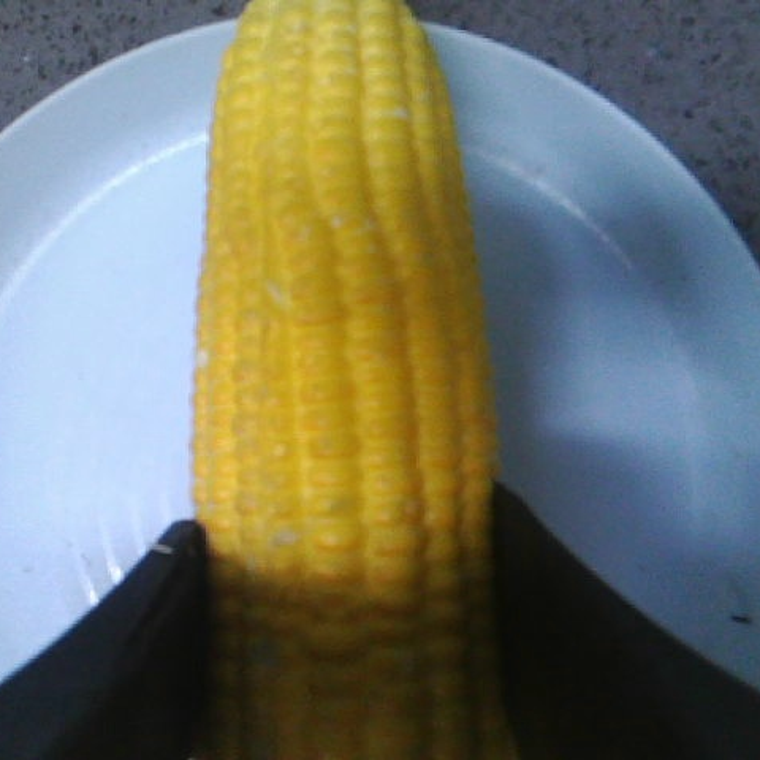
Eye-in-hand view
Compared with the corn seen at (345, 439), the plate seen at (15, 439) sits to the left in the photo.
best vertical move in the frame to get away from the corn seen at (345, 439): down
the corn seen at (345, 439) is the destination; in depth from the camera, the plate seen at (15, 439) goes closer
